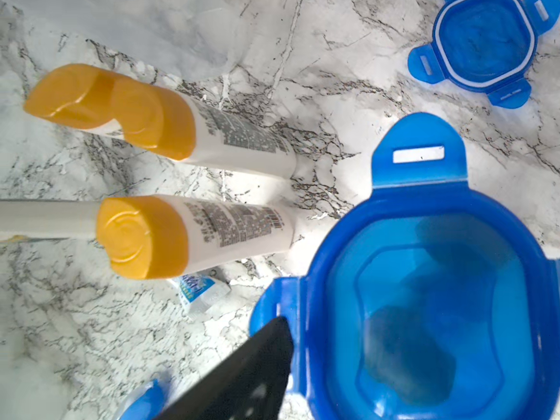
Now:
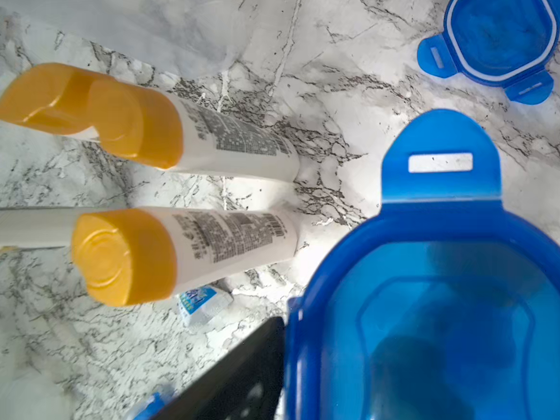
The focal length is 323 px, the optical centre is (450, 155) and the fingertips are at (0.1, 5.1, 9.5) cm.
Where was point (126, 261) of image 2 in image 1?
[147, 240]
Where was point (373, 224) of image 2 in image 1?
[367, 205]
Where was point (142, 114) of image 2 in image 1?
[162, 110]
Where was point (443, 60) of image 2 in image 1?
[431, 68]
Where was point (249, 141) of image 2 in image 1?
[251, 138]
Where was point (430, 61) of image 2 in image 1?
[419, 68]
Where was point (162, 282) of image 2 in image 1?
[177, 261]
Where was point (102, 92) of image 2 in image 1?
[124, 90]
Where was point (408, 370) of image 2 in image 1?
[398, 326]
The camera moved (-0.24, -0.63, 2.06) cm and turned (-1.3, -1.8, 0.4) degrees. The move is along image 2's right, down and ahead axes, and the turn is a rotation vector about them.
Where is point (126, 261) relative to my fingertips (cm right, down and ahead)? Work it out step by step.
Same point in image 1: (147, 240)
Lens distortion: small
Without the rotation = (147, 240) rotated by (1.3, 1.8, -0.4) degrees = (168, 232)
Parallax in x = 168 - 126 = 42 px
Pixels from centre = 168 - 450 = -282 px
Depth = (focal length * move right - pixels from centre * move ahead) / parallax = (323 * (-0.24) - (-282) * 2.06) / 42 = (-77.52 - (-580.92)) / 42 = 503.4 / 42 = 12.0 cm
Right of the camera ~ -12.0 cm
Down from the camera ~ 3.7 cm
Offset = (right, down, depth) - fingertips = (-12.0, 3.7, 12.0) - (0.1, 5.1, 9.5) = (-12.1, -1.4, 2.5) cm
If I closed now, would that point be between the fingertips? no
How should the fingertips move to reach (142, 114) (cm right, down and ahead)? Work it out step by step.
Same point in image 1: (162, 110)
Lens distortion: small
Without the rotation = (162, 110) rotated by (1.3, 1.8, -0.4) degrees = (179, 106)
Parallax in x = 179 - 142 = 37 px
Pixels from centre = 179 - 450 = -271 px
Depth = (focal length * move right - pixels from centre * move ahead) / parallax = (323 * (-0.24) - (-271) * 2.06) / 37 = (-77.52 - (-558.26)) / 37 = 480.74 / 37 = 13.0 cm
Right of the camera ~ -12.4 cm
Down from the camera ~ -1.5 cm
Offset = (right, down, depth) - fingertips = (-12.4, -1.5, 13.0) - (0.1, 5.1, 9.5) = (-12.5, -6.6, 3.5) cm
If I closed now, would that point be between the fingertips? no
